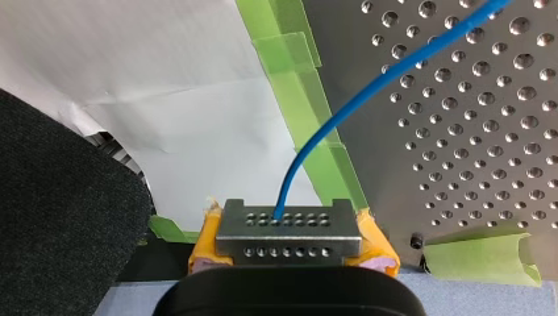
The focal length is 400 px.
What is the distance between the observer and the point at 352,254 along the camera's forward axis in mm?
116

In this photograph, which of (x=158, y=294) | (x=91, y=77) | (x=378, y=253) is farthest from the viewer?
(x=158, y=294)

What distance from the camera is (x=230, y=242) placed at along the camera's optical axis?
0.116 meters

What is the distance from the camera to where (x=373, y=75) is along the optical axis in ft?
0.815

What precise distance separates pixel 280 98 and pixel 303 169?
0.072 meters

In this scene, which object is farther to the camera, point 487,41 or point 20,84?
point 20,84

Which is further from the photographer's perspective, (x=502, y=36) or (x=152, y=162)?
(x=152, y=162)

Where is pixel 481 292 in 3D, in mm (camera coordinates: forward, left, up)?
(362, -182, -113)

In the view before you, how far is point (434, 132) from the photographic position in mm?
260

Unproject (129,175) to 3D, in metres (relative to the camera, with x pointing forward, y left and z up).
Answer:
(0.502, 0.191, -0.008)

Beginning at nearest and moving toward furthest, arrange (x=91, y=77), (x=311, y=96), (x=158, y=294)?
1. (x=311, y=96)
2. (x=91, y=77)
3. (x=158, y=294)

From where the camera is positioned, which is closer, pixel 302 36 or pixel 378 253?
pixel 378 253

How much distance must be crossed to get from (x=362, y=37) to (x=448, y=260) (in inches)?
8.09

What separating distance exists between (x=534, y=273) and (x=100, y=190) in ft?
1.475

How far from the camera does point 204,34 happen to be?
0.282 m

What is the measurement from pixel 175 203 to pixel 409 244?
28.4 cm

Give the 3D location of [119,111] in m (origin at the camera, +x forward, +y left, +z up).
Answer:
(0.420, 0.171, 0.061)

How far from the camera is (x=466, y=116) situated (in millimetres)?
244

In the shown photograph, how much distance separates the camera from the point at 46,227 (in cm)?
42.9

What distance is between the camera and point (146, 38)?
0.316 m

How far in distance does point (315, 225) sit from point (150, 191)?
0.434 m

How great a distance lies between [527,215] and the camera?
27.9 centimetres

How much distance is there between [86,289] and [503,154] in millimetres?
425
